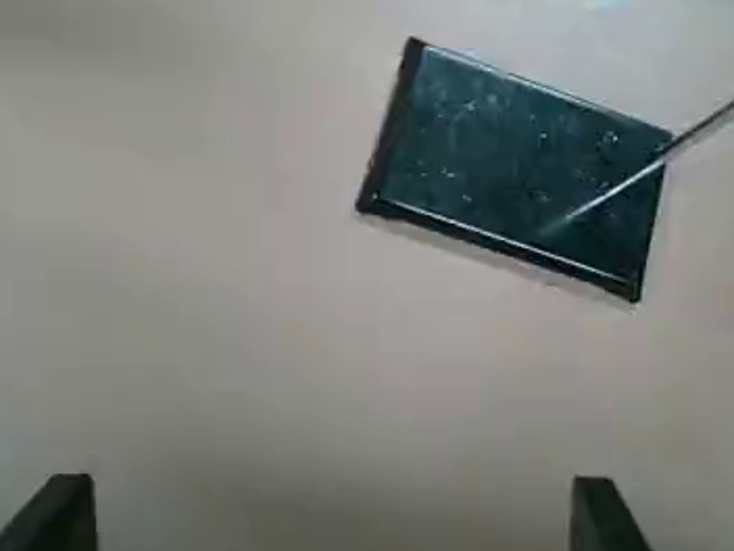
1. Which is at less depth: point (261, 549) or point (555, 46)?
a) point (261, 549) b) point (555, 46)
a)
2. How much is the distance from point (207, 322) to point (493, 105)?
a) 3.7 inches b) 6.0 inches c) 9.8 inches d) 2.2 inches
c)
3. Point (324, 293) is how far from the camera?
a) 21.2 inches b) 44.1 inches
a)
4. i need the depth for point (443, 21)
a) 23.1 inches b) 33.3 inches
a)
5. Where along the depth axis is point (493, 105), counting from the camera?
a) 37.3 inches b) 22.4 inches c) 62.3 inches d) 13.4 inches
b)
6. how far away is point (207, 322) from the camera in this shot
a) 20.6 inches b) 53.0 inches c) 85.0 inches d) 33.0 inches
a)
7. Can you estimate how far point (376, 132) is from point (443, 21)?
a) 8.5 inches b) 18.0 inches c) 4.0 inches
c)
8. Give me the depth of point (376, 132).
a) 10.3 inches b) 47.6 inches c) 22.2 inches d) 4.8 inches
c)
